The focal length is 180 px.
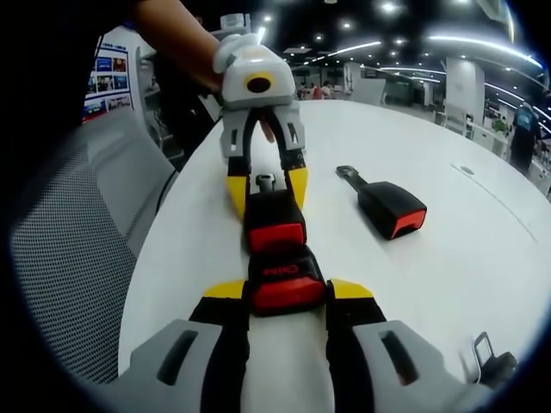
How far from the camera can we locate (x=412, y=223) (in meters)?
0.14

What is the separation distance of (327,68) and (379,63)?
178.5 cm

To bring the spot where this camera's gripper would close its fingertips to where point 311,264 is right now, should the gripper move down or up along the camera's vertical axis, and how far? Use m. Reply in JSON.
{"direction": "up", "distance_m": 0.020}

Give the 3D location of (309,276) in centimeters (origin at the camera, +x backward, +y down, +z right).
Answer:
(-10.8, 4.7, 1.8)

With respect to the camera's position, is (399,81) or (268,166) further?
(399,81)

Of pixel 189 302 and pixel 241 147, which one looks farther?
pixel 241 147

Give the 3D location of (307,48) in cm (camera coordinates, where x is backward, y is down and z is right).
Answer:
(-428.3, -501.5, 86.4)

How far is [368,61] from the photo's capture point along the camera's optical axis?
4.01m

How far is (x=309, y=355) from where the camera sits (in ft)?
0.28

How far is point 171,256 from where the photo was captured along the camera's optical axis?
0.16 meters

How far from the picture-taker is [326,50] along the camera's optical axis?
14.031ft

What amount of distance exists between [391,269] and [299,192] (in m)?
0.12

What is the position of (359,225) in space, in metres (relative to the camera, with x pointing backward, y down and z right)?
(-0.178, 0.025, 0.082)

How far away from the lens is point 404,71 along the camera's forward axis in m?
3.52

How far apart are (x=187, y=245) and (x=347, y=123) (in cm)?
62.5

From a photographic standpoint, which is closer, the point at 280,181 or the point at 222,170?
the point at 280,181

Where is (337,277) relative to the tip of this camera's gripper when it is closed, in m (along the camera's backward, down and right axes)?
(-0.009, -0.001, 0.041)

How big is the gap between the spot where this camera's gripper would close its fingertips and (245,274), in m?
0.04

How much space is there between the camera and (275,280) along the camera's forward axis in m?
0.11

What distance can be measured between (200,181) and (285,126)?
7.53 inches

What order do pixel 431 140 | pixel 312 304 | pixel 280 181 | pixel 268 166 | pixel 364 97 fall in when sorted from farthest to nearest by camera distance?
pixel 364 97 > pixel 431 140 > pixel 268 166 > pixel 280 181 > pixel 312 304

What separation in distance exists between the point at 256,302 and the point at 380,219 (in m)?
0.13

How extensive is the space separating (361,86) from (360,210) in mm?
1716

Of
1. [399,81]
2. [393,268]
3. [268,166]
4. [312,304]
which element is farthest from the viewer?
[399,81]

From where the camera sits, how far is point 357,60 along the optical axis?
164.31 inches

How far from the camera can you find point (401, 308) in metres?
0.10

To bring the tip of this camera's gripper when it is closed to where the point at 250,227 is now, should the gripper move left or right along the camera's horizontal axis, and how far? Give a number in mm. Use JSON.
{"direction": "left", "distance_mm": 29}
